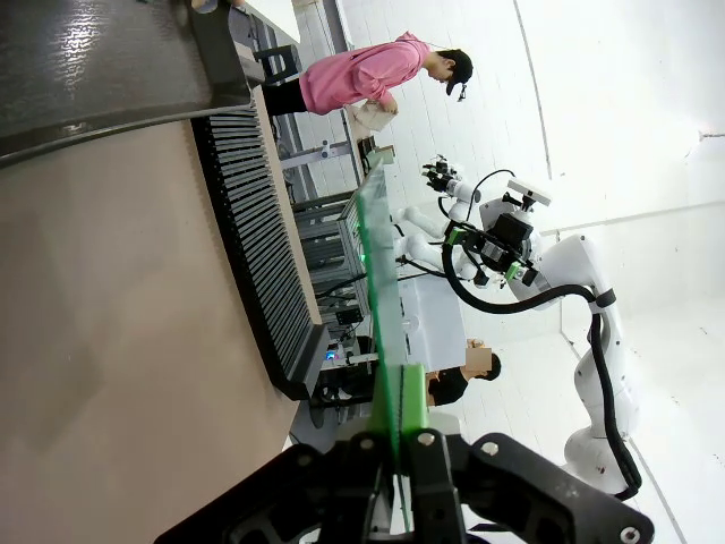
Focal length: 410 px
Tell me if pixel column 187, row 406 is farther away than pixel column 526, row 384. Reply YES or NO.
NO
Less than 7800 millimeters between the lens and pixel column 675, row 219? Reply YES or NO.
YES
Depth-wise, which is further back, pixel column 156, row 520 or pixel column 51, row 393? Answer in a sentence.
As for pixel column 156, row 520 and pixel column 51, row 393, the farther away is pixel column 156, row 520.
